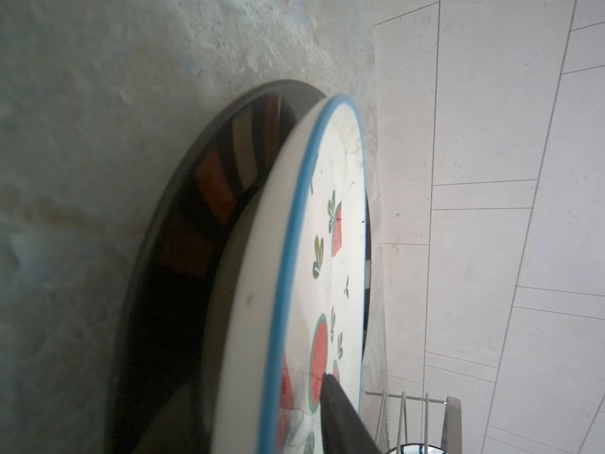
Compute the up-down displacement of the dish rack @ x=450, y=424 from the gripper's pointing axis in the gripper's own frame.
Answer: 210 mm down
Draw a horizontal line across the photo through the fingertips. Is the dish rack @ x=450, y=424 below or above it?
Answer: below
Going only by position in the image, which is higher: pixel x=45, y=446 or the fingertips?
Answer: the fingertips
